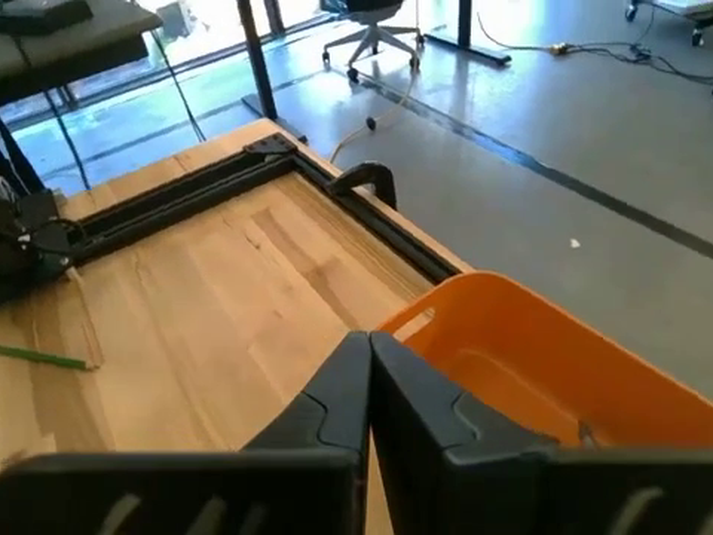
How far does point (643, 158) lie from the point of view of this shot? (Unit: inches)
82.4 inches.
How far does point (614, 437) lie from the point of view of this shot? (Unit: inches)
13.3 inches.
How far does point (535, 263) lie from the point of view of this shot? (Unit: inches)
67.5 inches.
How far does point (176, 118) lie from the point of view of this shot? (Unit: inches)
111.5 inches.
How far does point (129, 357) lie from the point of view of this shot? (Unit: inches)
17.6 inches.
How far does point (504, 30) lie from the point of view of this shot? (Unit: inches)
129.6 inches.
